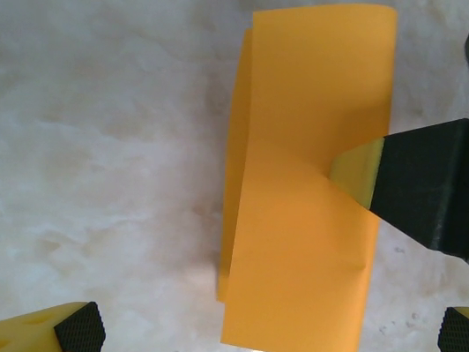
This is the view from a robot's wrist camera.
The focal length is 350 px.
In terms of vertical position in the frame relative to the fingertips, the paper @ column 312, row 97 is further up.
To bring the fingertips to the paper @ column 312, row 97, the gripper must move 1 inch to the right, 1 inch up and 5 inches forward.
